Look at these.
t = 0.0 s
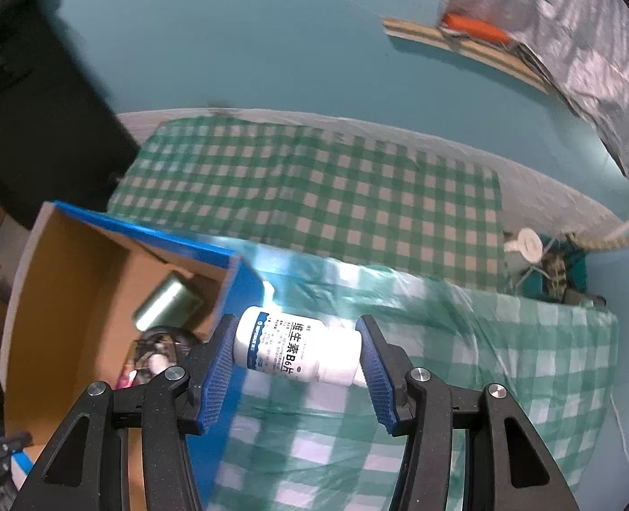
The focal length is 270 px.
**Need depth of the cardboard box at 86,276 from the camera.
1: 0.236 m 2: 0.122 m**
1

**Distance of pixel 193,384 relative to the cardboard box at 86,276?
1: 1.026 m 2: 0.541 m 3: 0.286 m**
3

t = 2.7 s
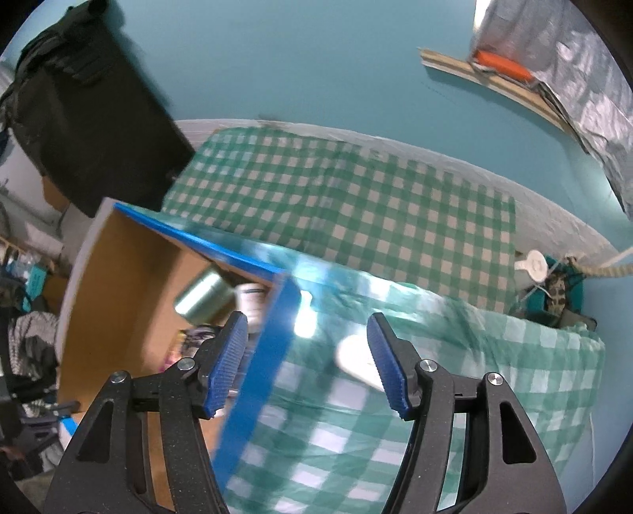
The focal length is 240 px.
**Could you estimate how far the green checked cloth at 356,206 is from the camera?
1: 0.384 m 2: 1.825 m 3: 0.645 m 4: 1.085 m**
3

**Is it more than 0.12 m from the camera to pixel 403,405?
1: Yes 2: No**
2

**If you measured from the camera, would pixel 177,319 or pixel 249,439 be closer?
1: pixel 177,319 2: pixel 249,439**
2

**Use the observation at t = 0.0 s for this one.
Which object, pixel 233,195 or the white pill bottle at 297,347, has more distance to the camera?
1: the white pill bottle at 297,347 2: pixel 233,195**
2

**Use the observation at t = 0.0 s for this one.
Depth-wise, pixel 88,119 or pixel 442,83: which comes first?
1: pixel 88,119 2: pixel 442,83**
2

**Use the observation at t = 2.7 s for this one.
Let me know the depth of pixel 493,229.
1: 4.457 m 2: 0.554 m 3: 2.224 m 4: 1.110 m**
2

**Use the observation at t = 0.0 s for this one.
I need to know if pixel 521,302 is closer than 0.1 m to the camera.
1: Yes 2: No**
2

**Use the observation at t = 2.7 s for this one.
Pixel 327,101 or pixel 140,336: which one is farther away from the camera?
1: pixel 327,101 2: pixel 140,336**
1

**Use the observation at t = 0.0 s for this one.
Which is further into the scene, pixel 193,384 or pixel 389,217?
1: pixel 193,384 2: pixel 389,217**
2

